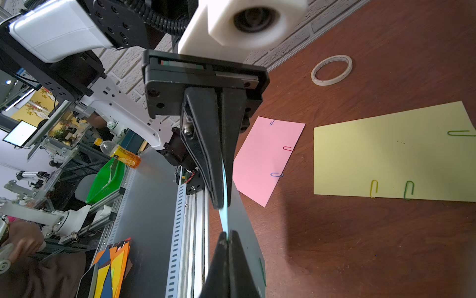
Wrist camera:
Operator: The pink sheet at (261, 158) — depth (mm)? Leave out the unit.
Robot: 428
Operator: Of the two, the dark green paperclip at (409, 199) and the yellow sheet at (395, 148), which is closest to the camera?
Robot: dark green paperclip
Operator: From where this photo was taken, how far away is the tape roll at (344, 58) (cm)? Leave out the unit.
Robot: 42.5
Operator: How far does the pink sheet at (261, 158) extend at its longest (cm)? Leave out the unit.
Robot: 20.5
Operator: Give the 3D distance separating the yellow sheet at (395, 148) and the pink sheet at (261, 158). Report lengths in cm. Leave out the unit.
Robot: 24.7
